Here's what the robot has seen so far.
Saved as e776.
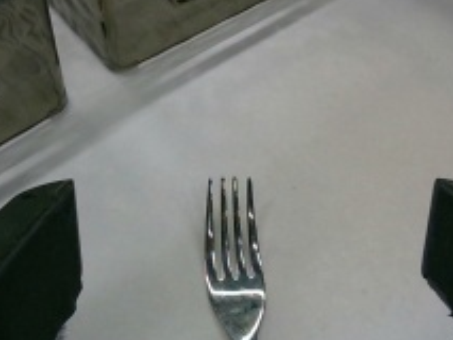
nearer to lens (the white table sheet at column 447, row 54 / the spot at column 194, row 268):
The spot at column 194, row 268.
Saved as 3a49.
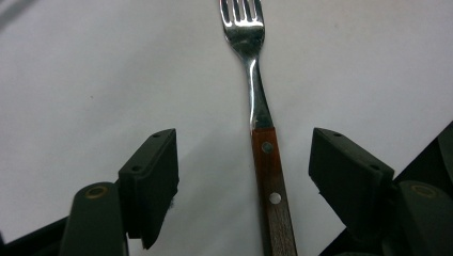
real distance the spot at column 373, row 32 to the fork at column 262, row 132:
9.3 centimetres.
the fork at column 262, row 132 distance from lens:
12.9 centimetres.
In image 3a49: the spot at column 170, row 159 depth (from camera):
8.8 centimetres.
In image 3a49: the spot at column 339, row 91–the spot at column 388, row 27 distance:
5.1 centimetres.
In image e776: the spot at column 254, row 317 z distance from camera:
18.6 centimetres.
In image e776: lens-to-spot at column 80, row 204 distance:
20.5 centimetres.
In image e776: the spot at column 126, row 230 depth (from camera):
20.2 centimetres.
